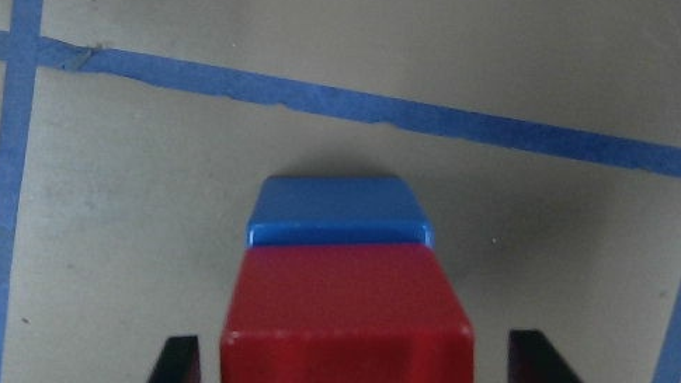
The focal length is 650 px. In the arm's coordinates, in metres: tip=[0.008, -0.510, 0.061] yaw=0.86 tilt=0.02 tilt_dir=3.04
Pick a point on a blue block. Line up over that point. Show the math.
Blue block: at (340, 212)
Going straight down, the gripper lands at: (351, 359)
Offset right in the image ~ -0.001 m
Offset up in the image ~ 0.031 m
Image right, in the arm's axes = (cos(yaw), sin(yaw)) = (cos(0.86), sin(0.86)) = (0.652, 0.758)
Image up, in the arm's axes = (-sin(yaw), cos(yaw)) = (-0.758, 0.652)
Move = offset right * image right + offset up * image up = -0.001 * (0.652, 0.758) + 0.031 * (-0.758, 0.652) = (-0.024, 0.019) m
Goal = tip + move = (0.008, -0.510) + (-0.024, 0.019) = (-0.016, -0.491) m
Distance to move = sqrt((-0.024)**2 + 0.019**2) = 0.031 m
Already lined up (within 0.02 m)? 0.031 >= 0.02, so no
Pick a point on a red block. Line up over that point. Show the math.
Red block: at (346, 348)
Going straight down, the gripper lands at: (351, 359)
Offset right in the image ~ -0.002 m
Offset up in the image ~ 0.016 m
Image right, in the arm's axes = (cos(yaw), sin(yaw)) = (cos(0.86), sin(0.86)) = (0.652, 0.758)
Image up, in the arm's axes = (-sin(yaw), cos(yaw)) = (-0.758, 0.652)
Move = offset right * image right + offset up * image up = -0.002 * (0.652, 0.758) + 0.016 * (-0.758, 0.652) = (-0.013, 0.009) m
Goal = tip + move = (0.008, -0.510) + (-0.013, 0.009) = (-0.005, -0.501) m
Distance to move = sqrt((-0.013)**2 + 0.009**2) = 0.016 m
Already lined up (within 0.02 m)? 0.016 < 0.02, so yes
